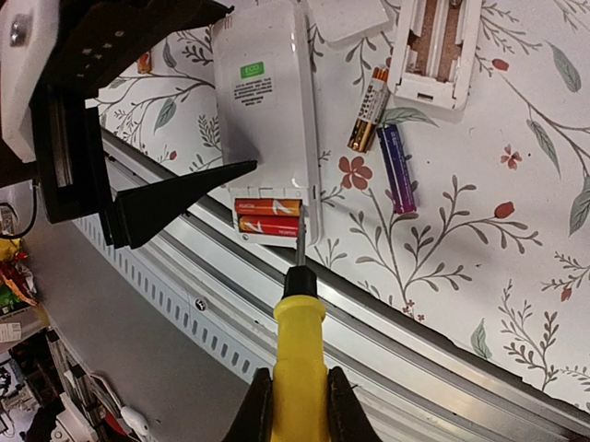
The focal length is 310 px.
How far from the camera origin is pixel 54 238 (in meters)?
0.377

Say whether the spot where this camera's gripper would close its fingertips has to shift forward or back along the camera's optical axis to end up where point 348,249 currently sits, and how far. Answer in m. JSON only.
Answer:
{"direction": "forward", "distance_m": 0.080}

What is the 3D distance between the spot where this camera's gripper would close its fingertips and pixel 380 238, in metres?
0.093

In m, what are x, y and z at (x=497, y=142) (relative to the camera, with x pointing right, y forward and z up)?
(0.095, 0.125, 0.036)

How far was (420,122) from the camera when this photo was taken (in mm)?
140

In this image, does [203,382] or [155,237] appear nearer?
[155,237]

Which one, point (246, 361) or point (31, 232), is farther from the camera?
point (31, 232)

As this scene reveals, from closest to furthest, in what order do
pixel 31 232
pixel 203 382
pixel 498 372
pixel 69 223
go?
pixel 498 372 < pixel 203 382 < pixel 69 223 < pixel 31 232

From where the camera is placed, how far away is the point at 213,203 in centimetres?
21.2

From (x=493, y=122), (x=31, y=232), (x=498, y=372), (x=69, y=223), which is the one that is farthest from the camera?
(x=31, y=232)

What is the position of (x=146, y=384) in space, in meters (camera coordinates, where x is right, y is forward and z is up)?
(-0.196, 0.340, -0.216)

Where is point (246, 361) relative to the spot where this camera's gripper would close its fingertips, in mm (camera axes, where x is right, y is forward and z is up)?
(-41, 139, -61)

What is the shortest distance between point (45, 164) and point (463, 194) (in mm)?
178

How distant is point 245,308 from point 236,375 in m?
0.073

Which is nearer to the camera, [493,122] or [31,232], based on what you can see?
[493,122]

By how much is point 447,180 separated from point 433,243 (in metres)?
0.033

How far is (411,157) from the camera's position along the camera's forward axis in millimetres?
146

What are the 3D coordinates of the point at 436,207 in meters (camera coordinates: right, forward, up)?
(0.069, 0.146, 0.006)

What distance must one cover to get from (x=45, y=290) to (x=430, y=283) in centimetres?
66.4

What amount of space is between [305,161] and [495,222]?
0.330ft

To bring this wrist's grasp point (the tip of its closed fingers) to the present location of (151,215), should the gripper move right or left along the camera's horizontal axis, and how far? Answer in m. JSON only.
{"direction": "left", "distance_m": 0.056}

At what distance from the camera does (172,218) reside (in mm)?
118

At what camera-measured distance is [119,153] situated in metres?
0.251

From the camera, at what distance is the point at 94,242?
1.007 ft

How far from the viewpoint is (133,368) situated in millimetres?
346

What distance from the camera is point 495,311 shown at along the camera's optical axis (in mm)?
142

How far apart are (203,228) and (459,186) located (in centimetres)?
16.9
